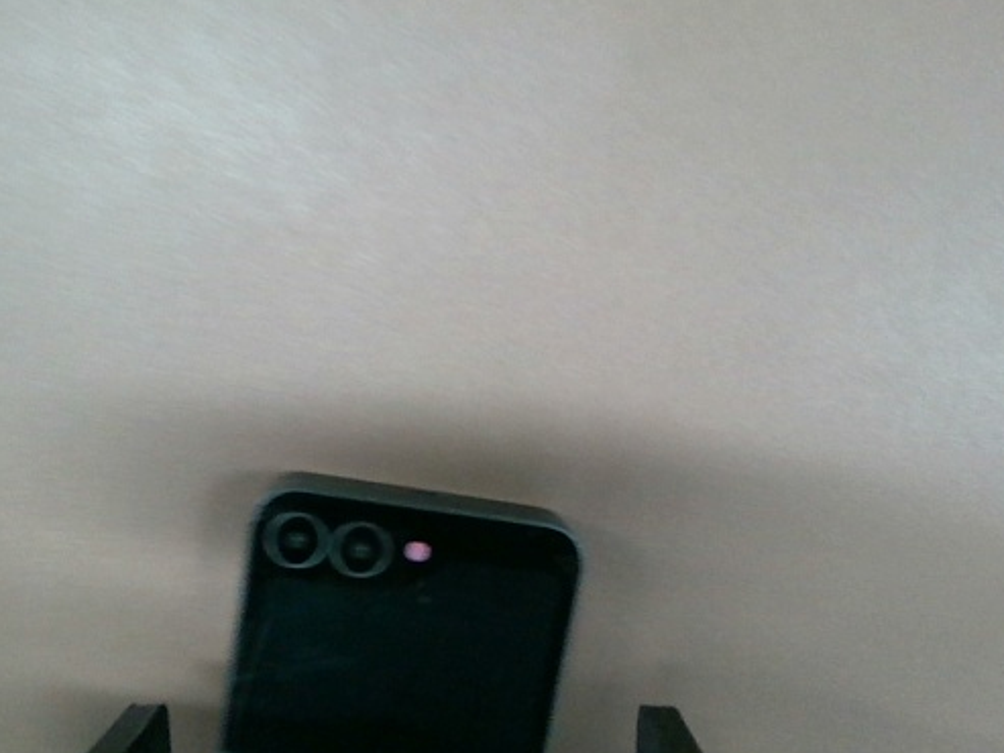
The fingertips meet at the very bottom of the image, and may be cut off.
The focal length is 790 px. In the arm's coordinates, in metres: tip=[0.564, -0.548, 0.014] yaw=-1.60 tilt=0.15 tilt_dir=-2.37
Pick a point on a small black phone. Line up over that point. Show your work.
Small black phone: pixel (400, 642)
Spot straight below the gripper: (404, 724)
Offset right in the picture ≈ -0.001 m
Offset up in the picture ≈ 0.020 m
Picture right, in the arm's axes = (cos(yaw), sin(yaw)) = (cos(-1.60), sin(-1.60)) = (-0.029, -1.000)
Picture up, in the arm's axes = (-sin(yaw), cos(yaw)) = (1.000, -0.029)
Move = offset right * picture right + offset up * picture up = -0.001 * (-0.029, -1.000) + 0.020 * (1.000, -0.029) = (0.020, 0.000) m
New position = tip + move = (0.564, -0.548) + (0.020, 0.000) = (0.584, -0.548) m
Distance to move = sqrt(0.020^2 + 0.000^2) = 0.02000 m
Lined up before moving (within 0.02 m)? 0.02000 >= 0.02, so no
